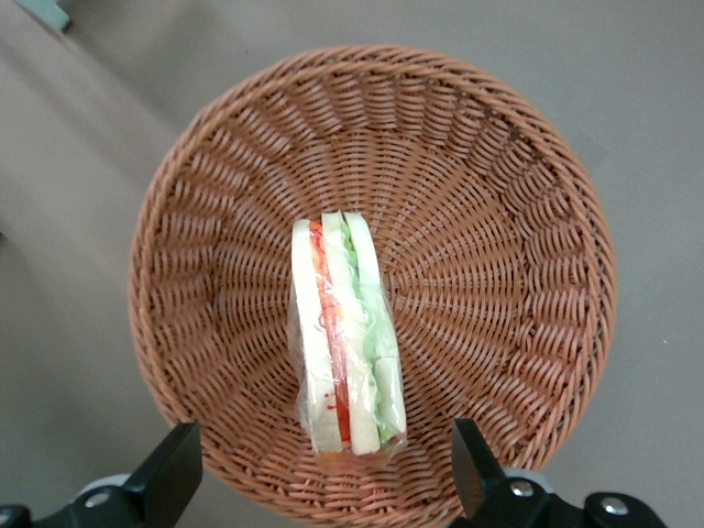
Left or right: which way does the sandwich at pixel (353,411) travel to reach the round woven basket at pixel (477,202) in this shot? right
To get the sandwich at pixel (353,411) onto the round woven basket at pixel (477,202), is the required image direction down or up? up
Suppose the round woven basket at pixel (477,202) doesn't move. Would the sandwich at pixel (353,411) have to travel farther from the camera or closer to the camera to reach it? farther
